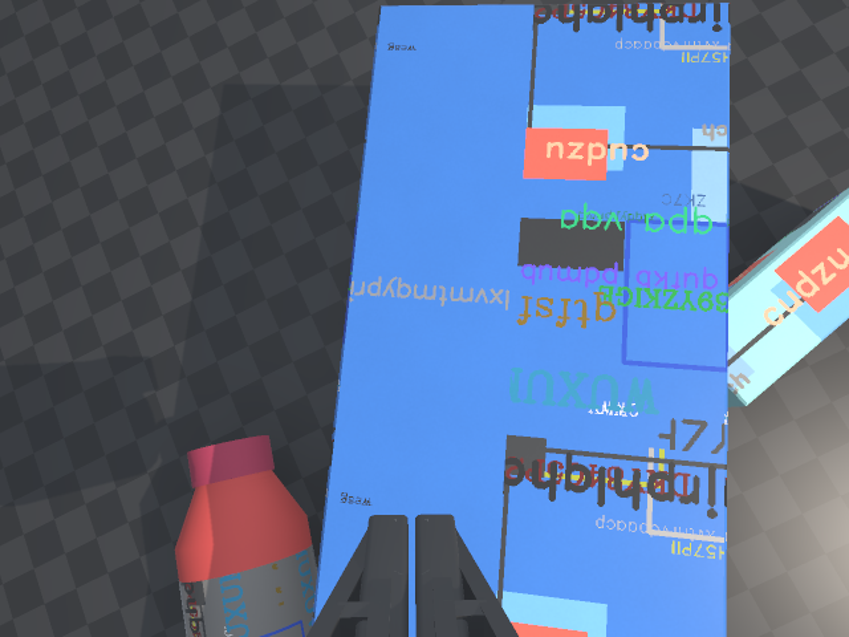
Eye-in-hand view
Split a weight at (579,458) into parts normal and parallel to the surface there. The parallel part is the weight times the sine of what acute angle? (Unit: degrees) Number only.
0
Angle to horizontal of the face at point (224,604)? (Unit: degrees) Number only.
2
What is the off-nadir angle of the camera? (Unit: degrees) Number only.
12
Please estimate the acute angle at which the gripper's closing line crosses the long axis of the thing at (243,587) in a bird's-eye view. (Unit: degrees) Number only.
77
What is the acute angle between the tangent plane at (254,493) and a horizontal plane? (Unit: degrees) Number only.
51
